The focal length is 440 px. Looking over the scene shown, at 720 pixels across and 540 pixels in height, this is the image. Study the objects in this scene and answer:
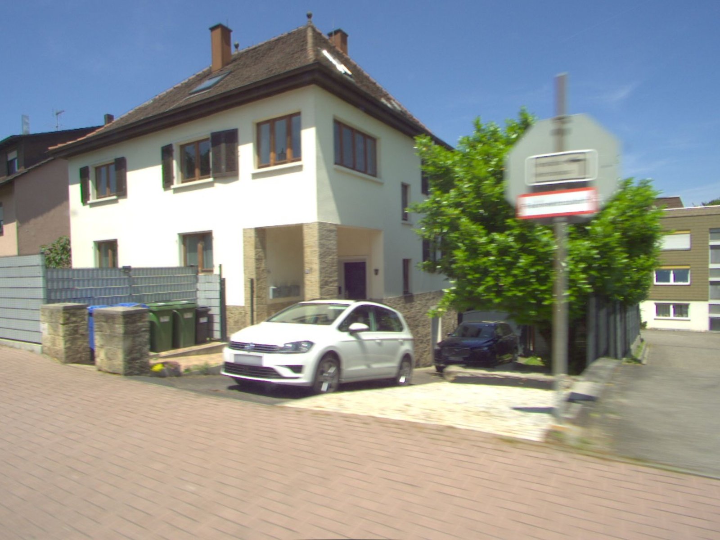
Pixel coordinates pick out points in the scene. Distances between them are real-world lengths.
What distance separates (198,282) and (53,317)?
13.5ft

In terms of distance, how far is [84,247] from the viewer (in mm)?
16767

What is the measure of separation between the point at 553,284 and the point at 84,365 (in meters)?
8.46

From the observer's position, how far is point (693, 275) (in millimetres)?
37187

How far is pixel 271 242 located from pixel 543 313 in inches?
299

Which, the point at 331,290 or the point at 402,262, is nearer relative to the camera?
the point at 331,290

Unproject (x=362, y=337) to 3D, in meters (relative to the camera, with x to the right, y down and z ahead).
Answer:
(0.04, 1.08, 7.32)

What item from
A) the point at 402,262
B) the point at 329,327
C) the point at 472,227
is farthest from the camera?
the point at 402,262

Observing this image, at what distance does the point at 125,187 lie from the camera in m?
15.2

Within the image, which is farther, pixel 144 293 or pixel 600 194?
pixel 144 293

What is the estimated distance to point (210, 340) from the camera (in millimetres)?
11601

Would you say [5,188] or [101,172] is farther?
[5,188]

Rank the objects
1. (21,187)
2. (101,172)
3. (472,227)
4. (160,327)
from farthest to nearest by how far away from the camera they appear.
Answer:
(21,187), (101,172), (160,327), (472,227)

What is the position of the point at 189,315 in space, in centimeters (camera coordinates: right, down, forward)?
(-414, 105, 1054)

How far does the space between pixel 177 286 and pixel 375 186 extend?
638 centimetres

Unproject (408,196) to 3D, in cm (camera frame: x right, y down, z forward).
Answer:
(173, -251, 1595)

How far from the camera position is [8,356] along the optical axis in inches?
300

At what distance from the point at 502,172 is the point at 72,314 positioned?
860 centimetres

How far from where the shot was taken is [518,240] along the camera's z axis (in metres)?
8.36

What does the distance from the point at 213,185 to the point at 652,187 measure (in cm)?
1140

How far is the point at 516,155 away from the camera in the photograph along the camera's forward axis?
411 cm

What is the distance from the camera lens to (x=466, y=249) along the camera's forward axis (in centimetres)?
908

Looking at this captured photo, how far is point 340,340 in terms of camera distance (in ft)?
22.1
